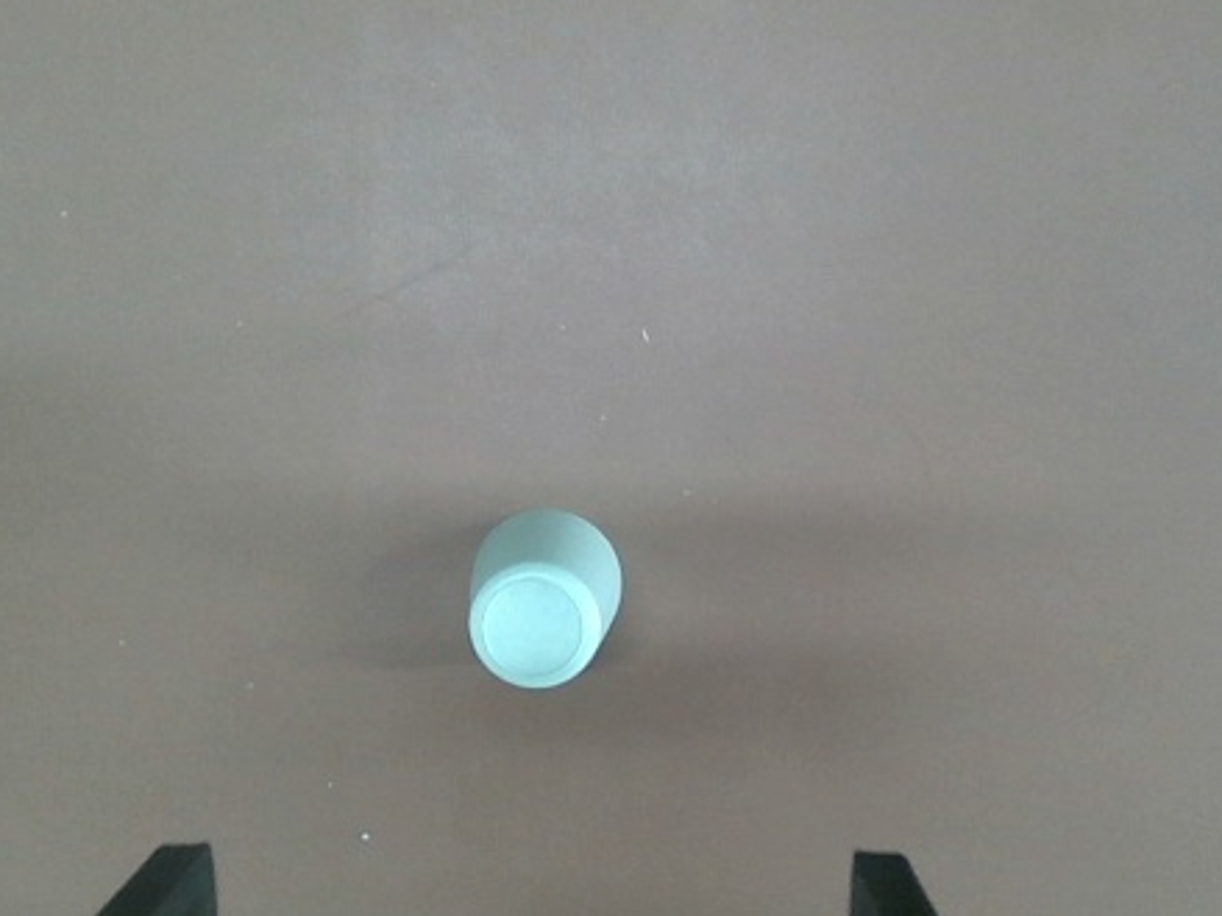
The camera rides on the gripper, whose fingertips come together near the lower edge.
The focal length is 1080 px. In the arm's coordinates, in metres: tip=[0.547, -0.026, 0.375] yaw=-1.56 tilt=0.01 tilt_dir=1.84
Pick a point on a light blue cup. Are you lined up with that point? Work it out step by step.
Light blue cup: pixel (544, 566)
Spot straight below the gripper: (594, 515)
Offset right in the image ≈ -0.020 m
Offset up in the image ≈ -0.011 m
Image right, in the arm's axes = (cos(yaw), sin(yaw)) = (cos(-1.56), sin(-1.56)) = (0.011, -1.000)
Image up, in the arm's axes = (-sin(yaw), cos(yaw)) = (1.000, 0.011)
Move = offset right × image right + offset up × image up = -0.020 × (0.011, -1.000) + (-0.011) × (1.000, 0.011) = (-0.011, 0.020) m
Goal = tip + move = (0.547, -0.026) + (-0.011, 0.020) = (0.536, -0.006) m
Distance to move = √((-0.011)² + 0.020²) = 0.023 m
Lined up (within 0.02 m)? 0.023 ≥ 0.02, so no
